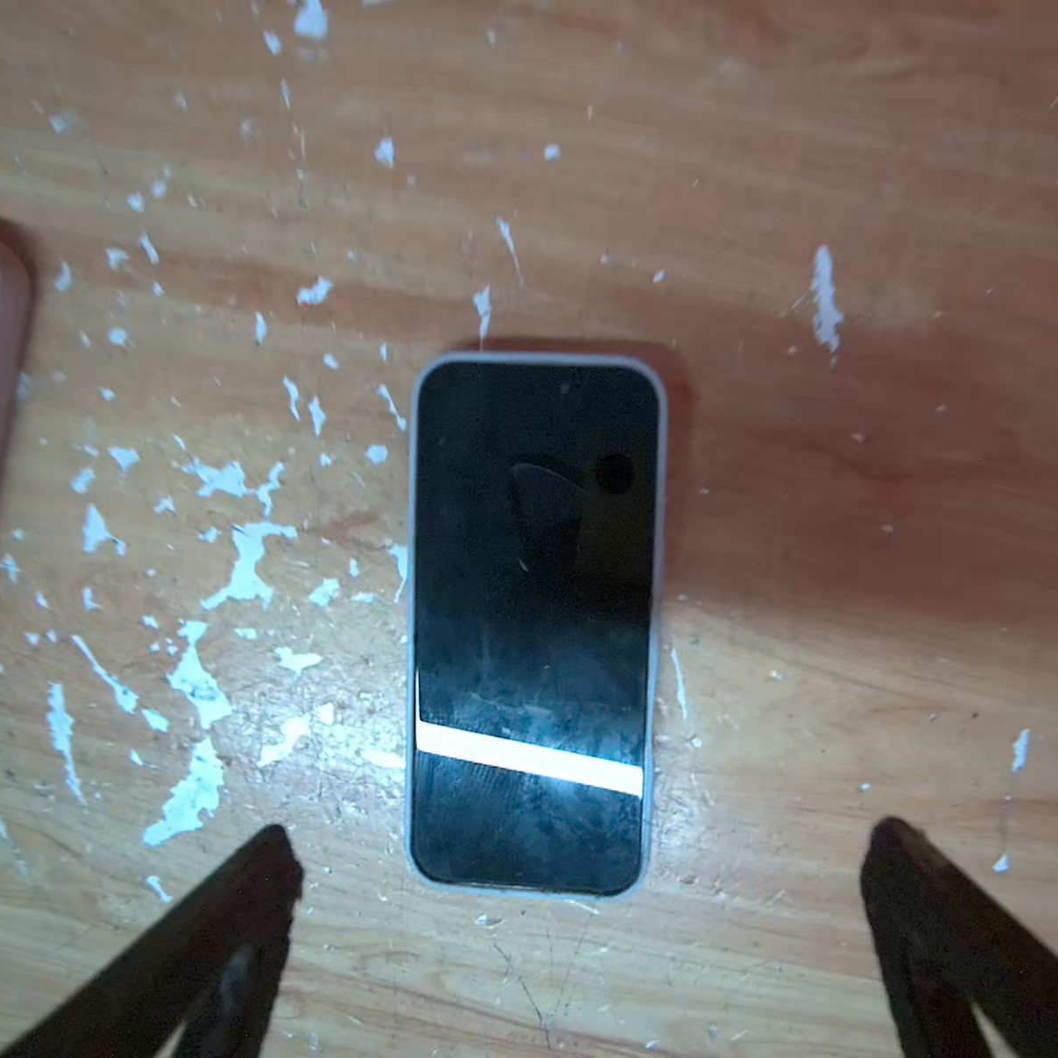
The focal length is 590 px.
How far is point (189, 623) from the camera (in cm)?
19.0
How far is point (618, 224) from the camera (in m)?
0.18
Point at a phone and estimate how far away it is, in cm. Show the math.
Position in the image: (536, 435)
Endpoints: (525, 890), (542, 354)
Apparent size = sqrt((542 - 525)^2 + (890 - 354)^2) = 536 px
Physical size ≈ 15.1 cm
Distance from the camera = focal length * physical size / apparent size = 590 * 15.1 / 536 = 16.6 cm
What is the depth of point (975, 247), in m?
0.17
